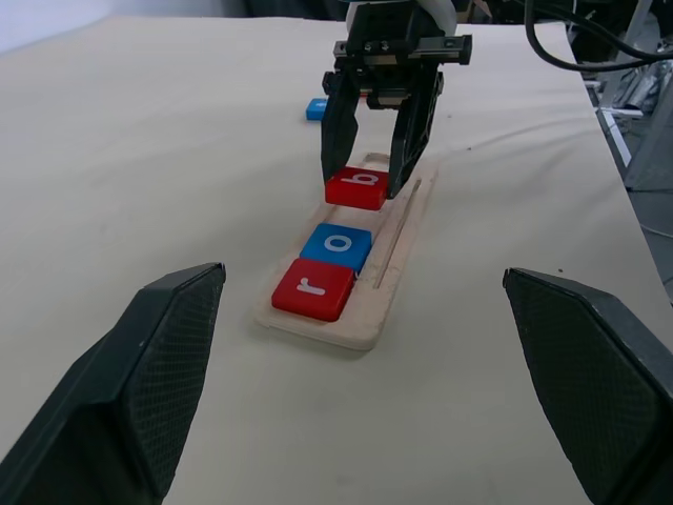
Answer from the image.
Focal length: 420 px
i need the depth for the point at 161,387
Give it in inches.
About 2.6in.
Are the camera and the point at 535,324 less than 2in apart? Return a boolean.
False
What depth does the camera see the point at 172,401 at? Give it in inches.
About 2.7in.
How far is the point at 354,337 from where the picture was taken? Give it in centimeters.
About 16.1cm.
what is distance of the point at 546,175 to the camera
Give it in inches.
About 10.6in.
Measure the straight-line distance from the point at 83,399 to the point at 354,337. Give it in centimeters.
About 11.4cm.
